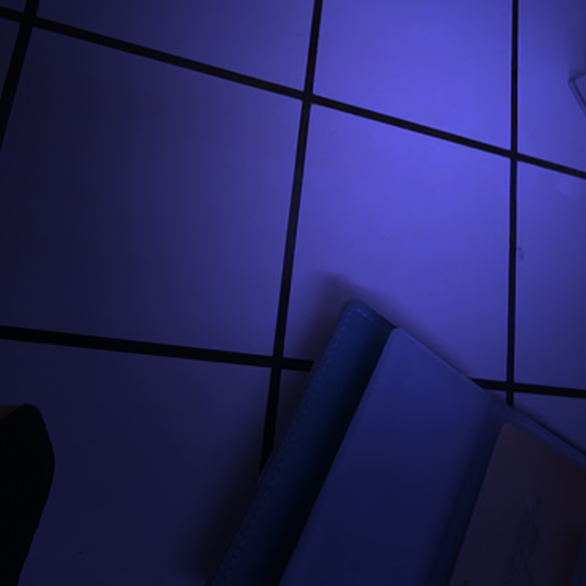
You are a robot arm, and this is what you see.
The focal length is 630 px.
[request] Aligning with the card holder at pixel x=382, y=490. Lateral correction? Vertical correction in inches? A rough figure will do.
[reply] 0 inches right, 4 inches down
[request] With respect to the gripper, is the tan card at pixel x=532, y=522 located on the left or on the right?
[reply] Right
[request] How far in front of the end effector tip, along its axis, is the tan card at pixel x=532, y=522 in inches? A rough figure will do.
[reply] 3 inches
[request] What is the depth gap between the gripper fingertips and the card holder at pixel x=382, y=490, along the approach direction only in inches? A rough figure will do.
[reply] 3 inches
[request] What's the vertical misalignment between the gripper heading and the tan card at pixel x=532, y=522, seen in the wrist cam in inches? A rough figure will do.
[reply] 5 inches down
